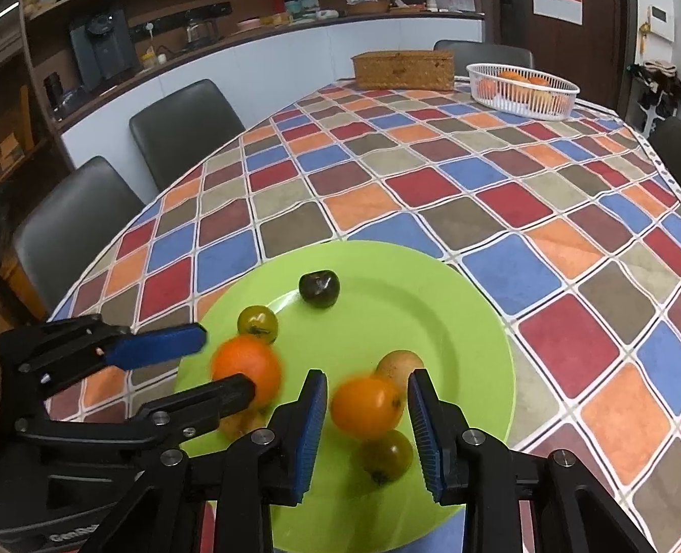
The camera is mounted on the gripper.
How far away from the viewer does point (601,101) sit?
Close to 1275 mm.

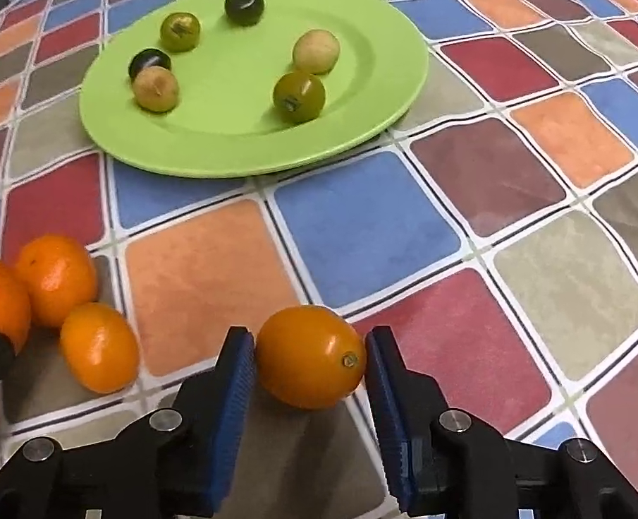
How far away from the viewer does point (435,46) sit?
Close to 272 mm.

